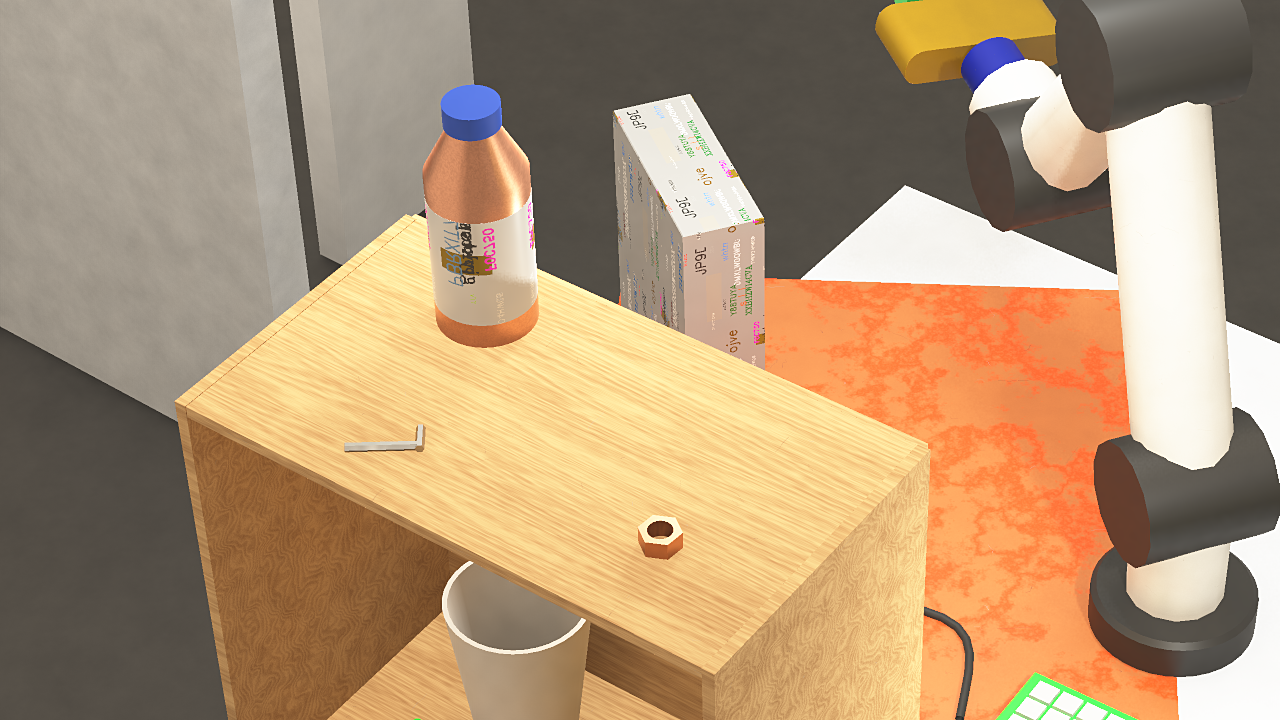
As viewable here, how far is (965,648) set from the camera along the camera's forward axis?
227.7cm

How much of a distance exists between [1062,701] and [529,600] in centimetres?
55.3

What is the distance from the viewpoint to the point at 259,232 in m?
3.405

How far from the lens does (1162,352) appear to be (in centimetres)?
213.8

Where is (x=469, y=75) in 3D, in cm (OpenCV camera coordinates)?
(-21.7, -36.2, 400.1)

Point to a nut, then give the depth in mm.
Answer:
(660, 529), 1520 mm

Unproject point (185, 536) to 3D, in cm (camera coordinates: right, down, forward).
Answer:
(-52.0, 20.2, 359.4)

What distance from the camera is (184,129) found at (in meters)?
3.387

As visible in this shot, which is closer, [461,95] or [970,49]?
[461,95]

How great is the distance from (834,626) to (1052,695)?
712 mm

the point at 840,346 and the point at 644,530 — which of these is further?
the point at 840,346

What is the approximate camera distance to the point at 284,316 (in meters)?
1.657

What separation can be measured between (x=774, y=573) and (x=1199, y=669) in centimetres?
82.7

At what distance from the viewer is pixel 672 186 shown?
236.7 cm

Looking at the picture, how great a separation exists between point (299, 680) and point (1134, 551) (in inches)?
26.59

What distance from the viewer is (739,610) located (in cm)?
148.3

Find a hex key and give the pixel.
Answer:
[390,444]

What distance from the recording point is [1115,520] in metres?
2.220
